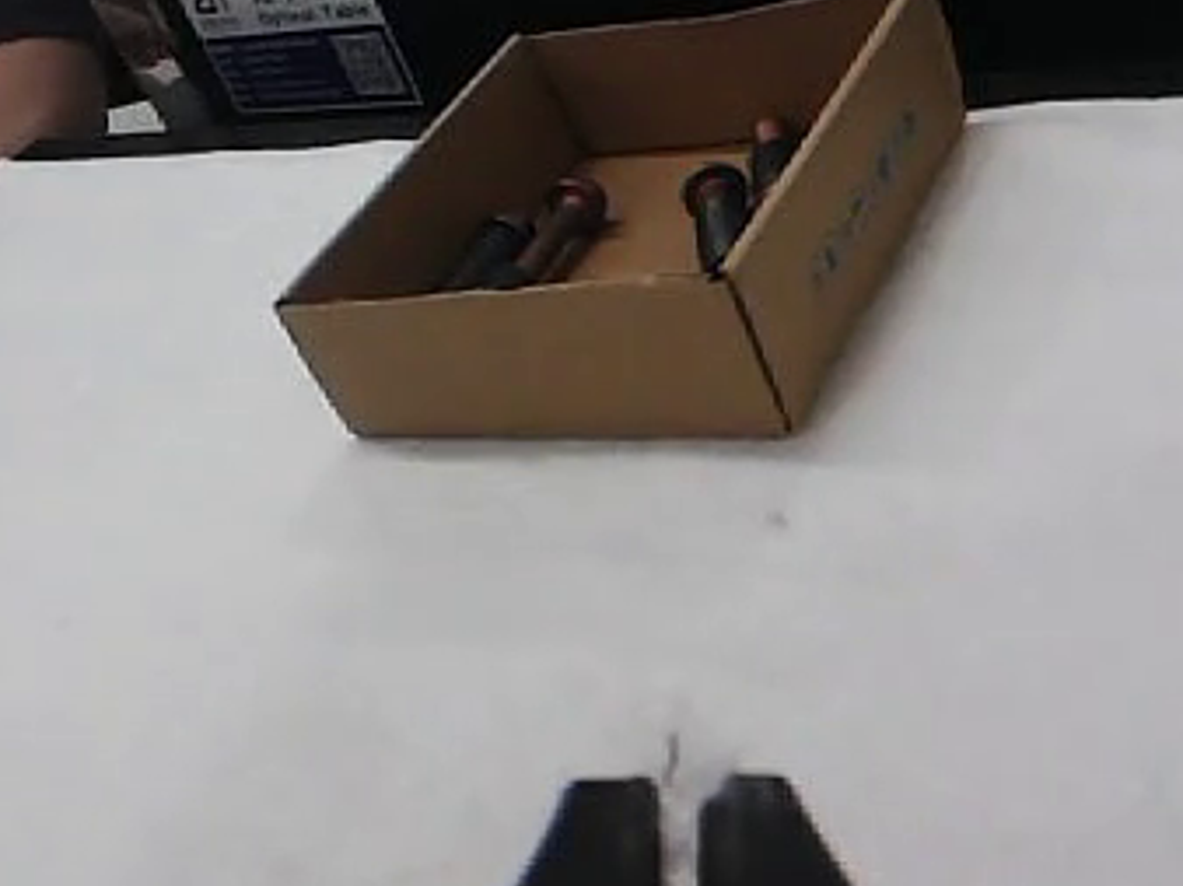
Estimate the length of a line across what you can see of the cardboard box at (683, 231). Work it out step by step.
Real size ≈ 17.8 cm
Endpoints: (285, 294), (924, 193)
Apparent size = √((924 − 285)² + (294 − 193)²) = 647 px
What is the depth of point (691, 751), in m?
0.352
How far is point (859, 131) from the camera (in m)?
0.446
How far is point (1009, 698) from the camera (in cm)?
33.6
